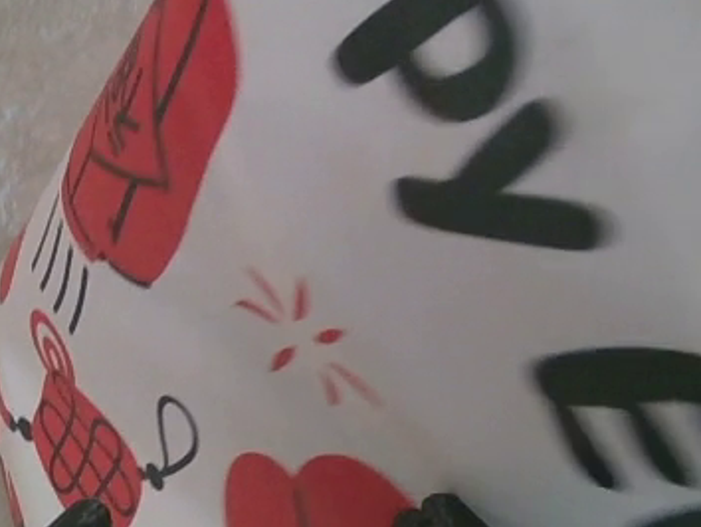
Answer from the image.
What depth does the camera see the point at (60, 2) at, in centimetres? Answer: 28.5
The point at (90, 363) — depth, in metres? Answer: 0.147
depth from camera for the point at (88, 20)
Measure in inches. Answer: 11.4
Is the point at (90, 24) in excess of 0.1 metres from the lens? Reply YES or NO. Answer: YES.
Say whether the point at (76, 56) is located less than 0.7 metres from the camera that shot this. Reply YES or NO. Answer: YES.
